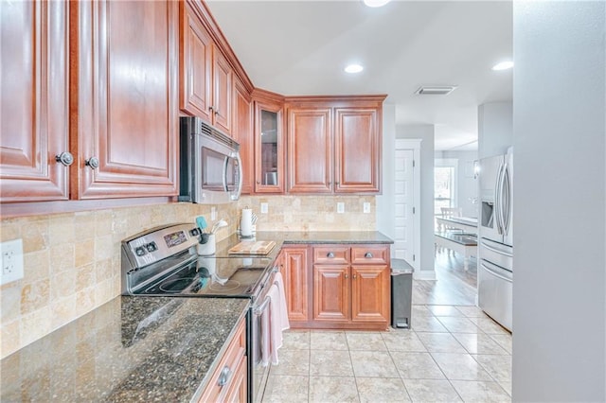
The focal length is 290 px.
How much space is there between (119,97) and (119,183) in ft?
0.85

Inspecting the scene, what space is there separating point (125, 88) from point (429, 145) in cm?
458

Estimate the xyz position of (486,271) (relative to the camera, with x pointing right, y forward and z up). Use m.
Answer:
(2.02, 3.22, -0.77)

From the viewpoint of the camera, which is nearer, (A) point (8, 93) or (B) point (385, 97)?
(A) point (8, 93)

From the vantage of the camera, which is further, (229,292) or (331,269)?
(331,269)

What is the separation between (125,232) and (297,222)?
2180 mm

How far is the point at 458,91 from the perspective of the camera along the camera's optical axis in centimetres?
302

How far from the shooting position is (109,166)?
32.5 inches

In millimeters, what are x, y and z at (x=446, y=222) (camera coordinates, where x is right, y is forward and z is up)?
(3071, 6258, -456)

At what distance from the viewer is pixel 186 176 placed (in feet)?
4.37

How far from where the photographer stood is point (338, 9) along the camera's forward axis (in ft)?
5.39

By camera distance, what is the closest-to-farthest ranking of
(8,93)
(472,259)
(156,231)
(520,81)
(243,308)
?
(8,93) < (520,81) < (243,308) < (156,231) < (472,259)

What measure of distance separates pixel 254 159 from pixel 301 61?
1.07m

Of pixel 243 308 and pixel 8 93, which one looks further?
pixel 243 308

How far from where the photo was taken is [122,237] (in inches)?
53.7

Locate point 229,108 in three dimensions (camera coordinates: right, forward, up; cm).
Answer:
(-55, 218, 69)

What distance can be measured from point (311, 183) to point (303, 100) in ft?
2.92

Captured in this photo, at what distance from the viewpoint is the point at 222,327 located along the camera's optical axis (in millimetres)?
1013

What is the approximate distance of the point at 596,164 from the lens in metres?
0.66

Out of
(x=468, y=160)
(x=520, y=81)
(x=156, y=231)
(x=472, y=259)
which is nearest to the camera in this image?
(x=520, y=81)

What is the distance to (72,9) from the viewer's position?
70 centimetres

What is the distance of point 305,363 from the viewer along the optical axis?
7.63 ft

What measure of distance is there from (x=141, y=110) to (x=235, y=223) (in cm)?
228
